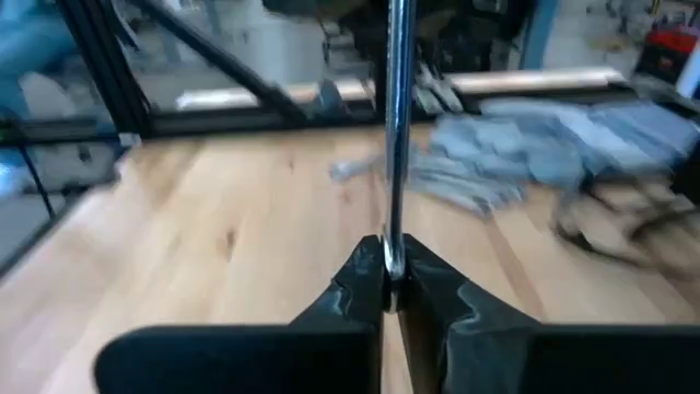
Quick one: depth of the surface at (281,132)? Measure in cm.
Roughly 49.1 centimeters.

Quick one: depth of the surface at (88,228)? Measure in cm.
Roughly 34.4 centimeters.

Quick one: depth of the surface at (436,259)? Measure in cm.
Roughly 8.8 centimeters.

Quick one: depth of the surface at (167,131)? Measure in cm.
Roughly 48.8 centimeters.

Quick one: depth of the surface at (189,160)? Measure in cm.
Roughly 44.4 centimeters.

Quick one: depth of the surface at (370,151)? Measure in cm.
Roughly 43.5 centimeters.

